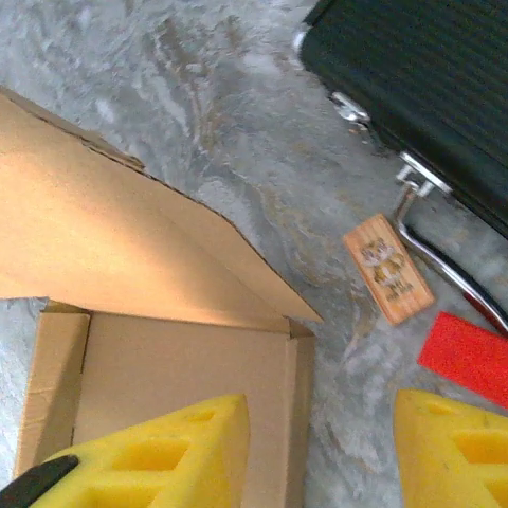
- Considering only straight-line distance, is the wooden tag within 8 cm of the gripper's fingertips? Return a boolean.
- False
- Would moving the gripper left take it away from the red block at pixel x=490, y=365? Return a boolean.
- True
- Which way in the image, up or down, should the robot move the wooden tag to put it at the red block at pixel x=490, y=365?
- Down
